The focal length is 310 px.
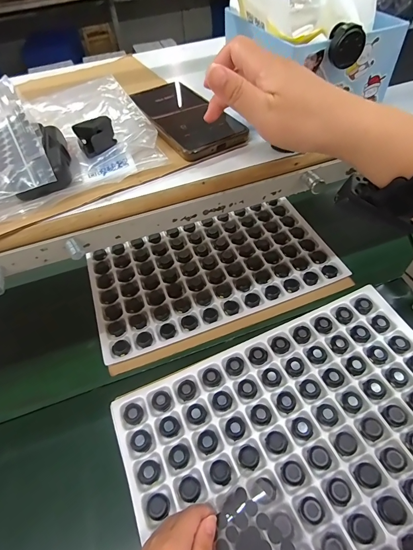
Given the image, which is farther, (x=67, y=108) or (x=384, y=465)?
(x=384, y=465)

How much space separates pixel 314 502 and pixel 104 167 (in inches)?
18.72

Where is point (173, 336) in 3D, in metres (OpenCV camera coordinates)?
(-0.061, 0.116, 0.585)

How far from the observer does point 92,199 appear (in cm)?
28.4

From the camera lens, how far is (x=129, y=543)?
1.362ft

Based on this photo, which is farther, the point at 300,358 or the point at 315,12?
the point at 300,358

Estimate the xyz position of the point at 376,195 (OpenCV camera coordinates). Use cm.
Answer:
(14.2, -6.6, 26.1)

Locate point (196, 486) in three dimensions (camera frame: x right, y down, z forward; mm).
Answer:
(-13, 288, 423)

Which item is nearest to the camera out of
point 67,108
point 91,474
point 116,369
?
point 67,108

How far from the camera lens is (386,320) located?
0.55m

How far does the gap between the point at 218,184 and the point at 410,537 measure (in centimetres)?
46.9

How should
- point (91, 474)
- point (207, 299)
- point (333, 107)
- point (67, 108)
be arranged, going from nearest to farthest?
1. point (333, 107)
2. point (67, 108)
3. point (91, 474)
4. point (207, 299)

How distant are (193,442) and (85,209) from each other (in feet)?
1.19

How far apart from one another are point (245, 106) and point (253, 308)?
16.81 inches

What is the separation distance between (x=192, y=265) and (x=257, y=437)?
14.14 inches

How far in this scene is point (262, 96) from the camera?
0.746 ft

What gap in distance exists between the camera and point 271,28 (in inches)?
11.56

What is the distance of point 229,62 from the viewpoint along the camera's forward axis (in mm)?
256

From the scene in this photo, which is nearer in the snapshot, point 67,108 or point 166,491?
point 67,108

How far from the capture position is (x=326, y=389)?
0.49 m

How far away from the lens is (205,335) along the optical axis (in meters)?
0.59

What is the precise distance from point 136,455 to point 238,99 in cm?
46.9

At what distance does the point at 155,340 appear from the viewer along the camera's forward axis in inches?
22.87
